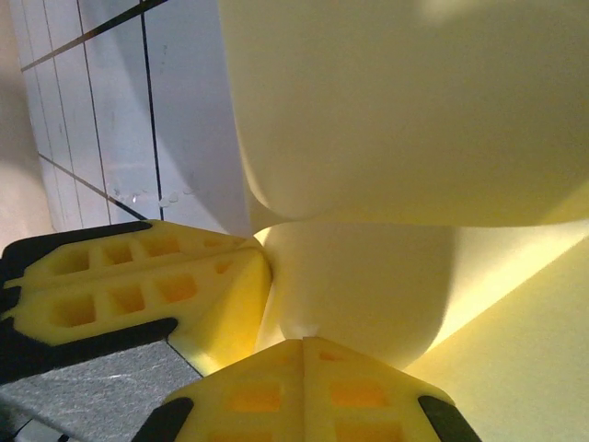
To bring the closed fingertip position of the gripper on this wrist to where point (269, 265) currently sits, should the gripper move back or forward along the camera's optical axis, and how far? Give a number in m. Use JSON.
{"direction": "forward", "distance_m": 0.019}

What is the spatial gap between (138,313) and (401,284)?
6.1cm

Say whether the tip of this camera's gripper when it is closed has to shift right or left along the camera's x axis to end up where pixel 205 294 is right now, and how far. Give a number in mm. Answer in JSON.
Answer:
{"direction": "left", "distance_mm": 25}

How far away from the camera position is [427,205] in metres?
0.072

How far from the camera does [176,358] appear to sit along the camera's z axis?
0.084 metres

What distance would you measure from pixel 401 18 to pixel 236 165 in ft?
0.225

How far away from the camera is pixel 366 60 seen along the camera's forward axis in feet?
0.248

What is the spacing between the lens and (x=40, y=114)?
0.400 m

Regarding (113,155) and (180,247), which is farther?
(113,155)

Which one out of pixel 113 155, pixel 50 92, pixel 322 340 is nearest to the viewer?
pixel 322 340

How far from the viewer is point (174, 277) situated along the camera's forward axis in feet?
0.318

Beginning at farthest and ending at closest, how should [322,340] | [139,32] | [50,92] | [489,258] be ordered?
[50,92]
[139,32]
[322,340]
[489,258]

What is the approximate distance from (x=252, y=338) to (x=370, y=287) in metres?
0.042

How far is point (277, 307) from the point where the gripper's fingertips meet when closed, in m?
0.017

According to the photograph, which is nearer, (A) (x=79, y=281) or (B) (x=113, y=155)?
(A) (x=79, y=281)

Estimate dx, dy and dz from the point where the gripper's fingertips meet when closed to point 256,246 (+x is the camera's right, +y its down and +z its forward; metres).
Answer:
(-0.014, -0.028, 0.018)

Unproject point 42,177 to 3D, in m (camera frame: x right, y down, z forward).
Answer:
(-0.341, -0.065, 0.489)

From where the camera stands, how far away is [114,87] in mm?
198

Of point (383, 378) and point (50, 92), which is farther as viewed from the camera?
point (50, 92)

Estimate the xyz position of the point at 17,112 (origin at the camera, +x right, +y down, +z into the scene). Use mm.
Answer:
(-384, -155, 498)

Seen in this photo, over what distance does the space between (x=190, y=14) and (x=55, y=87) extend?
0.839ft

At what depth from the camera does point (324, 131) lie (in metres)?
0.089

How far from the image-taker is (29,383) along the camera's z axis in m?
0.070

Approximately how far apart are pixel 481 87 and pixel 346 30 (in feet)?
0.108

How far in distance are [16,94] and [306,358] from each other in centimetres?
60.0

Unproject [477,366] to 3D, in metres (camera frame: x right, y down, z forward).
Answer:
(0.036, 0.028, 0.070)

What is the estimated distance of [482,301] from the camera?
0.066 m
